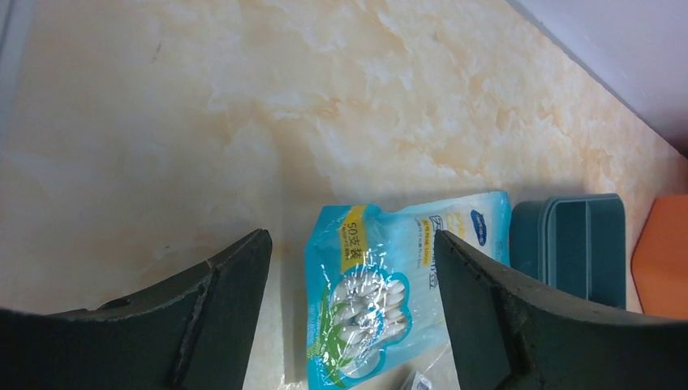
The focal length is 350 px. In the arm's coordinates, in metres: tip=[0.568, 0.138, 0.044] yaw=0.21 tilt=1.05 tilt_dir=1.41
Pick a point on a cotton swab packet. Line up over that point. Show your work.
Cotton swab packet: pixel (376, 313)
Where the gripper would land: (338, 239)
Error right in the picture: about 0.025 m
Error up in the picture: about -0.037 m
Picture right, in the arm's axes = (cos(yaw), sin(yaw)) = (cos(0.21), sin(0.21)) = (0.978, 0.208)
Picture up, in the arm's axes = (-sin(yaw), cos(yaw)) = (-0.208, 0.978)
Move = error right * picture right + error up * picture up = 0.025 * (0.978, 0.208) + (-0.037) * (-0.208, 0.978) = (0.032, -0.031) m
Target = tip + move = (0.568, 0.138) + (0.032, -0.031) = (0.600, 0.107) m
Length of the move = sqrt(0.032^2 + (-0.031)^2) = 0.045 m
Lined up already (within 0.02 m)? 0.045 >= 0.02, so no
